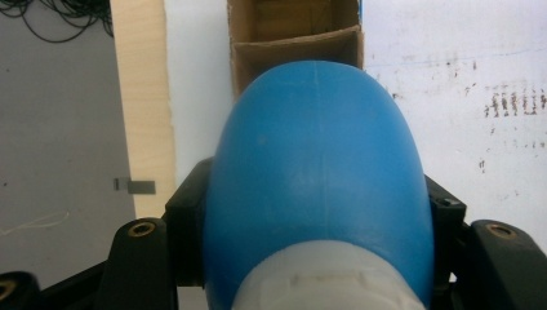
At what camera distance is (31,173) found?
1.15m

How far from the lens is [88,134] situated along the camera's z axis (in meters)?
1.10

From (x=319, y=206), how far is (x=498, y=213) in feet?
1.39

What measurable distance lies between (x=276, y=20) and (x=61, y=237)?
131.0cm

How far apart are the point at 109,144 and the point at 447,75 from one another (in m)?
1.14

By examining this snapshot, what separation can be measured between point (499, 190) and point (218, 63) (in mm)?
411

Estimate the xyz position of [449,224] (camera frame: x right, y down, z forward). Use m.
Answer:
(0.048, 0.019, 0.076)

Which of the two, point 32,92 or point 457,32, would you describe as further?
point 32,92

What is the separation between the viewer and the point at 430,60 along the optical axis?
354mm

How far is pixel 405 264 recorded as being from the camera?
0.07m

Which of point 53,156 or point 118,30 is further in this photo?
point 53,156

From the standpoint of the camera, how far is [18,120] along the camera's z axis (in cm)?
113.1

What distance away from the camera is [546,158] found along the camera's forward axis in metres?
0.35

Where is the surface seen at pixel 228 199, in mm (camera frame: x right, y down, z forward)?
(-11, 11, 71)

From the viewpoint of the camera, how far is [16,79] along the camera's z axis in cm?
111.7

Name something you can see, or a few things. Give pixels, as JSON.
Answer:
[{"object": "white cap", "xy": [323, 279]}]

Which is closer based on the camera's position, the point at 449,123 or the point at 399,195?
the point at 399,195

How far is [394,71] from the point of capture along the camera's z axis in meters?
0.36
